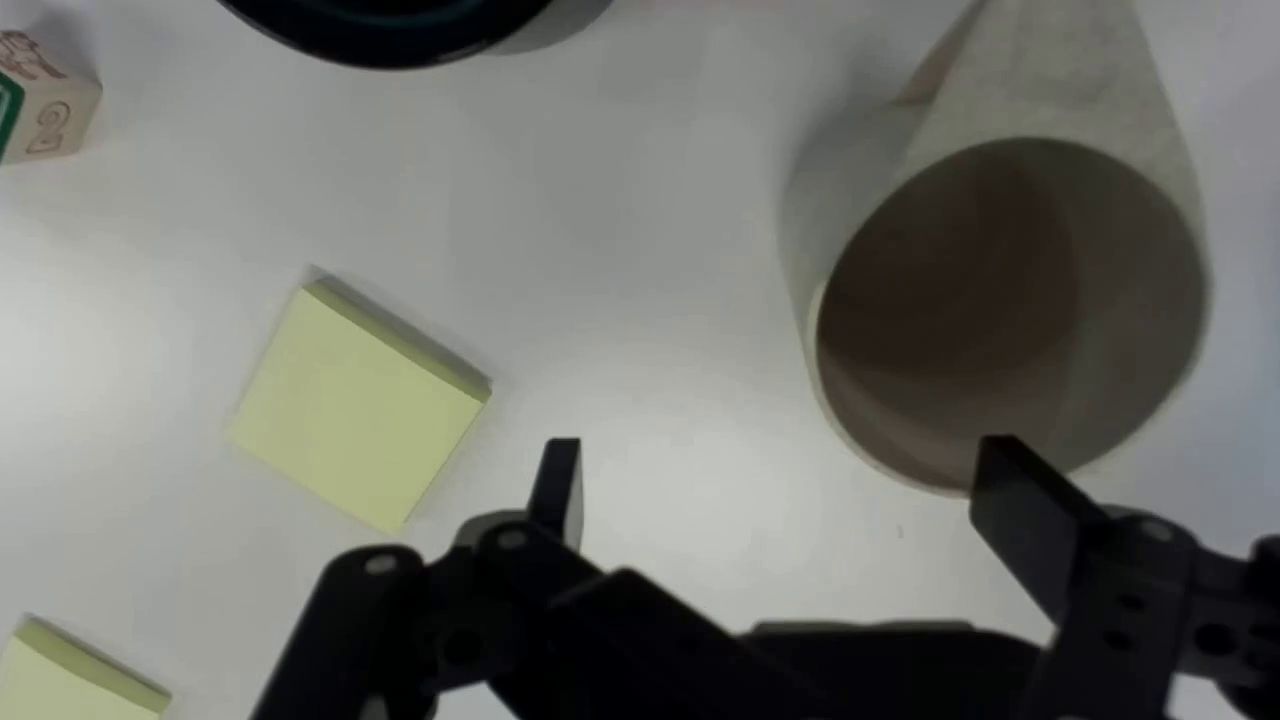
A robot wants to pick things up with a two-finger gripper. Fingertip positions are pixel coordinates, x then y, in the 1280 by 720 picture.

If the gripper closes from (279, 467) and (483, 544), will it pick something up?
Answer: No

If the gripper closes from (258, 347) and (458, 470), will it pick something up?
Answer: Yes

